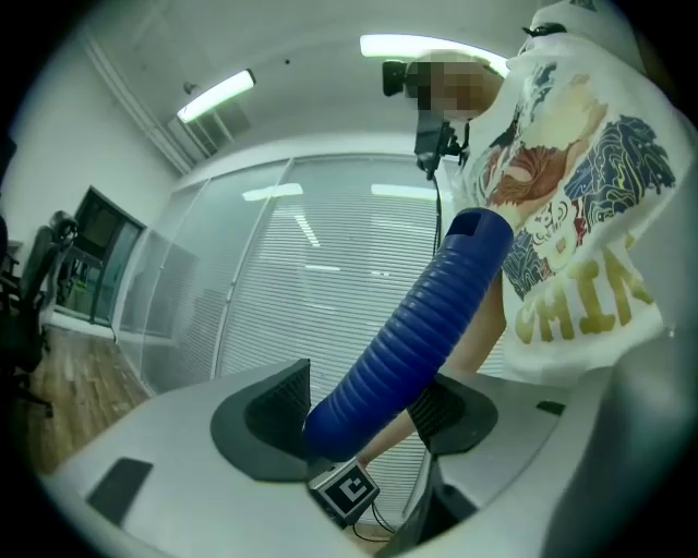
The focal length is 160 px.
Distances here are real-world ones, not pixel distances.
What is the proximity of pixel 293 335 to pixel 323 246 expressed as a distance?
20.11 inches

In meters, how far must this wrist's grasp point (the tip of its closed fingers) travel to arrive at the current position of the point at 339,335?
0.688

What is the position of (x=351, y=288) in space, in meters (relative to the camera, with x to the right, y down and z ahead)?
(-0.018, 0.039, 0.829)

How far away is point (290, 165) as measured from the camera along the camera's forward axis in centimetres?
124.3

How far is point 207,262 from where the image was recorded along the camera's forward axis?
1004mm

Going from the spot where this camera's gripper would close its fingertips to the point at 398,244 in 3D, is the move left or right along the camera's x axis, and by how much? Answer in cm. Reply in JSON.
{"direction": "right", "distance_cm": 23.0}

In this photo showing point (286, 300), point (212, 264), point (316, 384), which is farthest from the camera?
point (212, 264)

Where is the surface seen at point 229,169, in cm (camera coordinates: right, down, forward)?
(-146.4, -129.9, 141.8)

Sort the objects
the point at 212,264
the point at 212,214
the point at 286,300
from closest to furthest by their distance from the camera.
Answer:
the point at 286,300
the point at 212,264
the point at 212,214

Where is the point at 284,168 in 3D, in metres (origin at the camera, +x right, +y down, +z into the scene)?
(-0.650, -1.027, 1.259)

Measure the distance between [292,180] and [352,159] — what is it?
1.721 ft

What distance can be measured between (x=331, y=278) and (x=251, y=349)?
1.955ft

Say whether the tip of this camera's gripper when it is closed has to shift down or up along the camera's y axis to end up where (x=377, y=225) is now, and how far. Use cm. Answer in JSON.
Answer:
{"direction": "up", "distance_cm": 38.2}

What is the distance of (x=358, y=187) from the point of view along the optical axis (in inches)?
41.66

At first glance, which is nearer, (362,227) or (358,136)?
(362,227)

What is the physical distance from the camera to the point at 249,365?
2.459ft

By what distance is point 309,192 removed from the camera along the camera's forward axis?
1.101 metres

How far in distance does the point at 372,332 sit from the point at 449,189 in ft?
3.523

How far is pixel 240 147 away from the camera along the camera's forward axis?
1.599m

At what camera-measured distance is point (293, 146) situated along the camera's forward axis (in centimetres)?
135.1

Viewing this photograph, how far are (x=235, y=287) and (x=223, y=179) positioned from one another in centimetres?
149.3

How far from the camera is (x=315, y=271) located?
0.881 metres

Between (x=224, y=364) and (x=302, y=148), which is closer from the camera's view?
(x=224, y=364)

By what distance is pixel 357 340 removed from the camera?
743 millimetres

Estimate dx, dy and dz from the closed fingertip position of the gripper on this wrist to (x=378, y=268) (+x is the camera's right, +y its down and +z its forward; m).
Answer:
(0.115, -0.116, 0.737)

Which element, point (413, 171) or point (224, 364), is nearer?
point (224, 364)

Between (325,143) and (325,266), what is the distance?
4.313 ft
